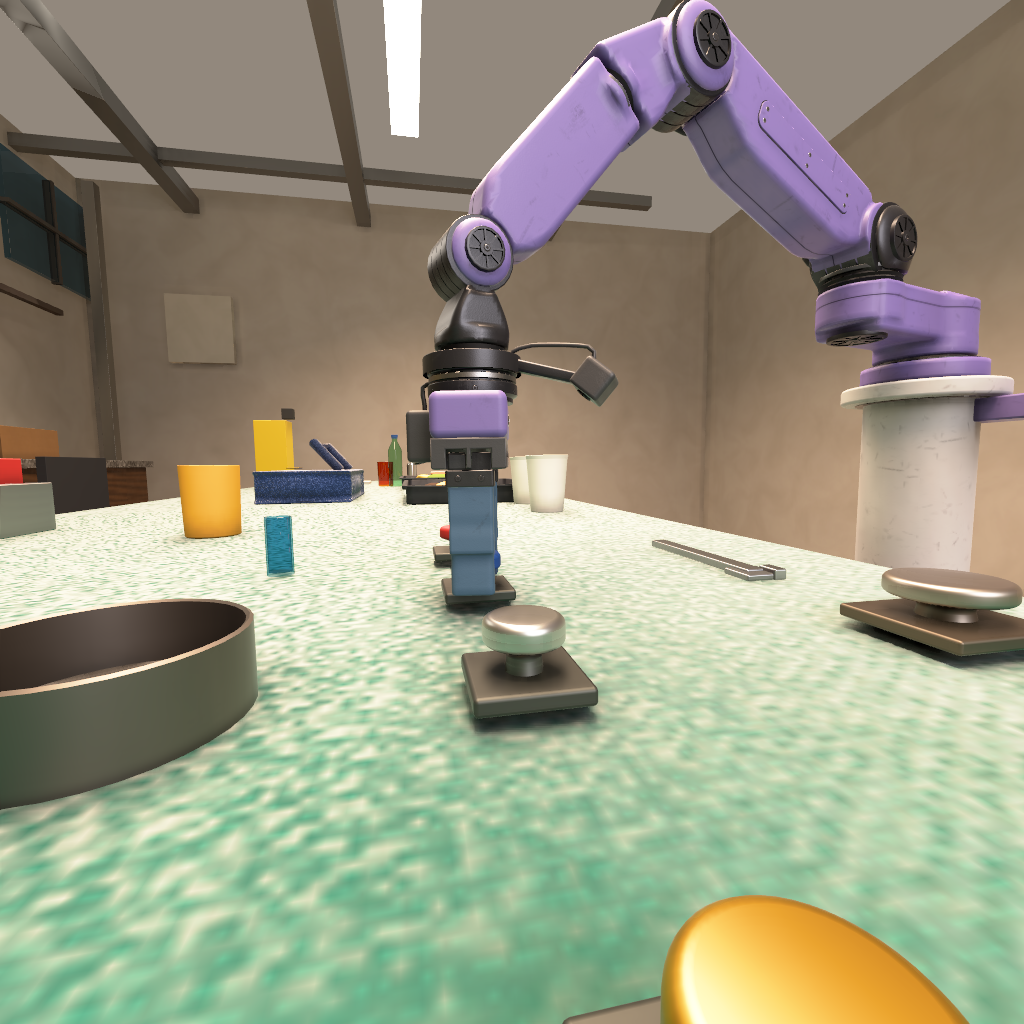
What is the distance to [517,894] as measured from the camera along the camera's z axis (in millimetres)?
120

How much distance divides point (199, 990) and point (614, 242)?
240.60 inches

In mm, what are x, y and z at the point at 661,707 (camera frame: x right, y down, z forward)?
(63, 82, 211)

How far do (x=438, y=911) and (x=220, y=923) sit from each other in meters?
0.049

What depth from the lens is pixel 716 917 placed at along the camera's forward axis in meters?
0.071

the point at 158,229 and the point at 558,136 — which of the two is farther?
the point at 158,229

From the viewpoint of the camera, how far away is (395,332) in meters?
4.975

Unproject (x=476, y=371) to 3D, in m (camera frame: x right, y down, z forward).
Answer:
(-0.023, -0.092, 0.330)

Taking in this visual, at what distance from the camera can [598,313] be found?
5.361 m

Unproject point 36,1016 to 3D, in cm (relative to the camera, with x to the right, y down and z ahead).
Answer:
(-8.9, 9.5, 9.4)

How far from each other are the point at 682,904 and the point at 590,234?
6013 millimetres

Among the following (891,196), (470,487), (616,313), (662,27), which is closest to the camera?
(470,487)

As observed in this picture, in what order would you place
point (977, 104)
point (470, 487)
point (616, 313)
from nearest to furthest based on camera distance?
point (470, 487) → point (977, 104) → point (616, 313)

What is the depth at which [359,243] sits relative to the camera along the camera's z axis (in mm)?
4837

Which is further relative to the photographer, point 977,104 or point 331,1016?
point 977,104

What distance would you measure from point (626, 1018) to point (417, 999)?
42mm

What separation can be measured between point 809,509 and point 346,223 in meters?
4.962

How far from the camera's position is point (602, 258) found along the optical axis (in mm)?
5316

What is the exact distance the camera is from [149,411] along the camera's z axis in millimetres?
4617

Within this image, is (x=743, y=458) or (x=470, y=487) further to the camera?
(x=743, y=458)

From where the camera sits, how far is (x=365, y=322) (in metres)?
4.912

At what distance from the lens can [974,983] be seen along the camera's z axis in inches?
3.87

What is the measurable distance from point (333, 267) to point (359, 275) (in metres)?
0.245
